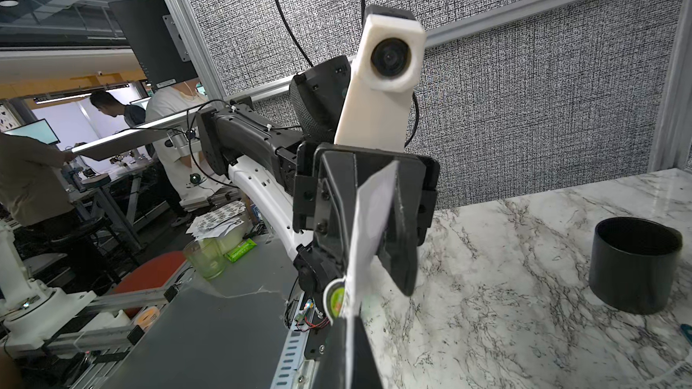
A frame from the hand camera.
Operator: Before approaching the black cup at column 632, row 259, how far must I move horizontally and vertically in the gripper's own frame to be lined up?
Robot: Move 36.8 centimetres to the right and 14.6 centimetres down.
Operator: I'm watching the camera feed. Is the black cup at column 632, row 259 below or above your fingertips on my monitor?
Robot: In the camera image, the black cup at column 632, row 259 is above the fingertips.
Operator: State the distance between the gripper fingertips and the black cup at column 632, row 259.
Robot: I'd put it at 44.6 centimetres.
